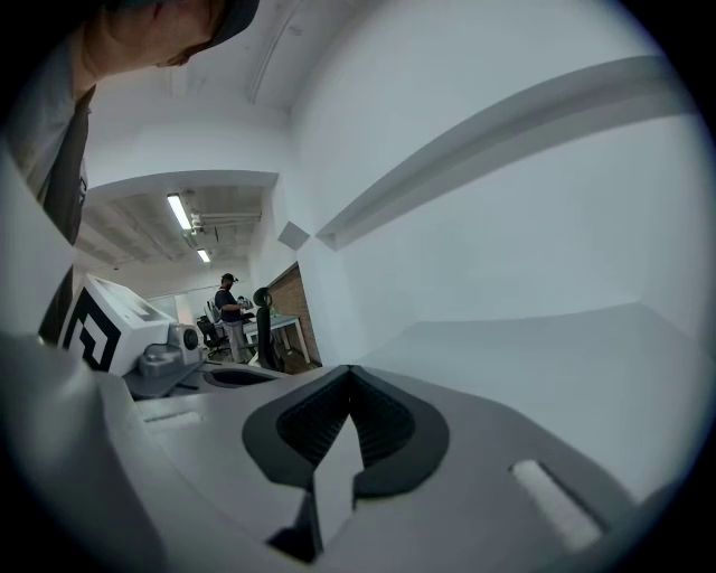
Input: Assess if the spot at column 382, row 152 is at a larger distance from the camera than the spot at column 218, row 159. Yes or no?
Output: no
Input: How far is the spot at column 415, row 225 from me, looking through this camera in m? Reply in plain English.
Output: 0.773 meters, roughly.
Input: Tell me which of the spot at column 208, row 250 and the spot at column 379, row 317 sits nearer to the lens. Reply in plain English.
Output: the spot at column 379, row 317
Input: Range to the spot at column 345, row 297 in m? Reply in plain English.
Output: Around 1.331 meters.
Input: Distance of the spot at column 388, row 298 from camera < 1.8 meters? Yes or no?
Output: yes
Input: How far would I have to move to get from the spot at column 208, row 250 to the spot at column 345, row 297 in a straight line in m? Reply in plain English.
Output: 4.839 meters or so.
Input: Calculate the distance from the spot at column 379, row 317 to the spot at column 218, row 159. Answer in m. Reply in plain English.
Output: Roughly 1.715 meters.
